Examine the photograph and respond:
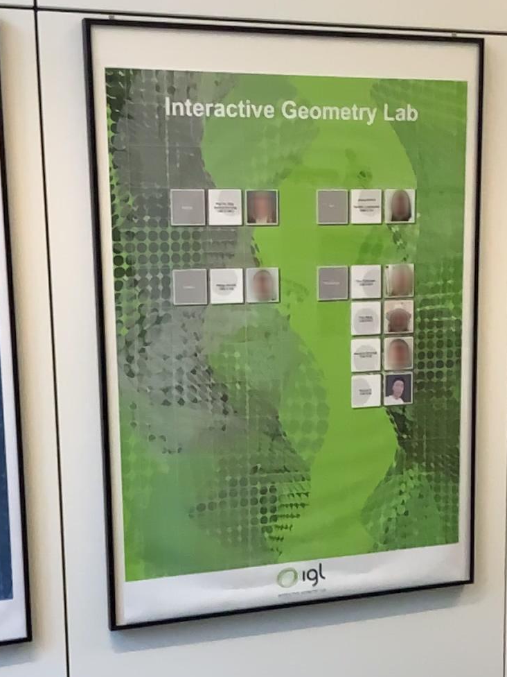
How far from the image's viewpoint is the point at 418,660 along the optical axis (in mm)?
2708

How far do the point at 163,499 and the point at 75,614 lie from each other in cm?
32

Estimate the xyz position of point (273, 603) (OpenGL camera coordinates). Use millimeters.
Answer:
(45, -618, -2548)

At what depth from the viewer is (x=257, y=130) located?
244 centimetres

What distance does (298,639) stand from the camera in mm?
2595

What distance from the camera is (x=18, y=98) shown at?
2289 millimetres

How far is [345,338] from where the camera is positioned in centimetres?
255

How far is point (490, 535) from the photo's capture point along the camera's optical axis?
275 cm

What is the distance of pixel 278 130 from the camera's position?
2.46 m

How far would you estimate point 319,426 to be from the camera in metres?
2.55

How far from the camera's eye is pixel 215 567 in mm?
2496

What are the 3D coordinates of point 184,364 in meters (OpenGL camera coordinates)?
(-0.15, -0.06, -2.43)

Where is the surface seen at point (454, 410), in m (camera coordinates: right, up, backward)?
(0.48, -0.17, -2.66)
